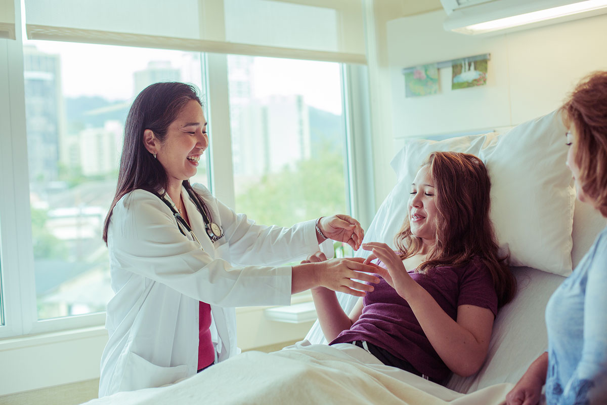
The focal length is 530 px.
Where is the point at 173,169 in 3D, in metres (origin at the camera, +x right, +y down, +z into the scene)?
(-0.40, -0.10, 1.62)

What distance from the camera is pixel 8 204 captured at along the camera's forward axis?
207 centimetres

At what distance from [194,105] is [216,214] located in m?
0.39

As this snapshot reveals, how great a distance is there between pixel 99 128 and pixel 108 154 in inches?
4.5

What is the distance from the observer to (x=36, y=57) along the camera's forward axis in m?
2.16

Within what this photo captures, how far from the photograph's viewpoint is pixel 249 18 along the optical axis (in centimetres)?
247

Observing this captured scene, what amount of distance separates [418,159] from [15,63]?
1594mm

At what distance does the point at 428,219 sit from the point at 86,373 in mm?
1480

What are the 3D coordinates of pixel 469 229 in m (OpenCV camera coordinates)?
(0.50, 0.08, 1.60)

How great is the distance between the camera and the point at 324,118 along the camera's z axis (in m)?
2.93

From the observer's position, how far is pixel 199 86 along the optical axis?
2.50 metres

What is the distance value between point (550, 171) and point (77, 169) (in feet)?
5.96

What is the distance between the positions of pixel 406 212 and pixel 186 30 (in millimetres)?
1252

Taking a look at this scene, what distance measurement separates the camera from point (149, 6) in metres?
2.22

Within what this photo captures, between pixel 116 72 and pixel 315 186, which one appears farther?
pixel 315 186

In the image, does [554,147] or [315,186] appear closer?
[554,147]

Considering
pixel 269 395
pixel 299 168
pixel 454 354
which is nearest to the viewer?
pixel 269 395

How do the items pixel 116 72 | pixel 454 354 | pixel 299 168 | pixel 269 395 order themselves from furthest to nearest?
pixel 299 168, pixel 116 72, pixel 454 354, pixel 269 395

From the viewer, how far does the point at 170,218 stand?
4.90ft

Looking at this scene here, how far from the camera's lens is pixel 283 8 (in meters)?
2.56

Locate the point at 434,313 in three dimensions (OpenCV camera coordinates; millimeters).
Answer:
(331, 280, 1342)

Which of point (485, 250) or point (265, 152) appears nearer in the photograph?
point (485, 250)

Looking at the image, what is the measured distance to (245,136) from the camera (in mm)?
2637
